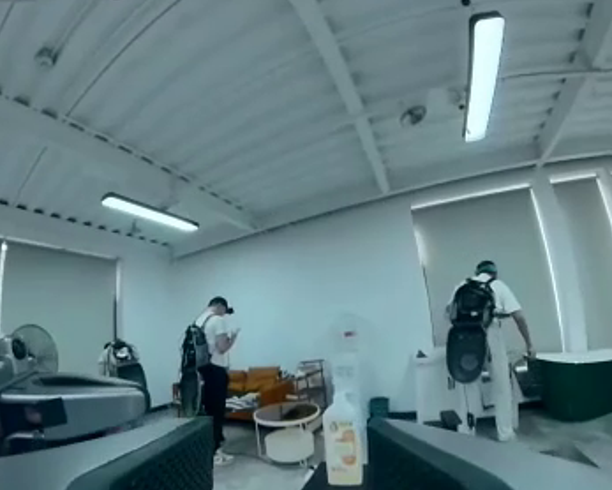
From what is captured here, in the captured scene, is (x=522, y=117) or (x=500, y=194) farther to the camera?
(x=500, y=194)

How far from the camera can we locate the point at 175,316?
407.4 cm

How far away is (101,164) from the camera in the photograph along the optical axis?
1851 mm

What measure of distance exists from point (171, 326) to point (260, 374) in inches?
73.57

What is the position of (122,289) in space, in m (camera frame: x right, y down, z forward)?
(-2.730, 0.599, 3.450)

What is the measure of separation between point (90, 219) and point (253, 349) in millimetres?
2816

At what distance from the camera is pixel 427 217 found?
121.51 inches

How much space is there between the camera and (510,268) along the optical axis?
2.606m

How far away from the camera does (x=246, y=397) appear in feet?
9.517

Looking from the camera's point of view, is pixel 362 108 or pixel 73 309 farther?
pixel 73 309

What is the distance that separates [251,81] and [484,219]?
2808mm

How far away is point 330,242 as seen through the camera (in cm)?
338.2

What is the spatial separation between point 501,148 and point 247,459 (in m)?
4.081

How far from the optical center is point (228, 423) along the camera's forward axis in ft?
9.009

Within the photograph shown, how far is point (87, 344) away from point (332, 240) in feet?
12.029

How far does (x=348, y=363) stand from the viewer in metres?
2.591

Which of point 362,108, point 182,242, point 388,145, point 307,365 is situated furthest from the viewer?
point 182,242

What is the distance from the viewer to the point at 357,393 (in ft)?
8.043

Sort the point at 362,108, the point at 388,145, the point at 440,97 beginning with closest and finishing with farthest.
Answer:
the point at 440,97, the point at 362,108, the point at 388,145

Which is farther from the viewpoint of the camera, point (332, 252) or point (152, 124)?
point (332, 252)

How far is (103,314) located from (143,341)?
73.7 centimetres

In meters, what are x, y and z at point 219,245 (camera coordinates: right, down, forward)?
(-1.338, -0.004, 4.031)

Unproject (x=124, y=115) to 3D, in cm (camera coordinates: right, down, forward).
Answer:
(-132.4, -100.4, 169.3)
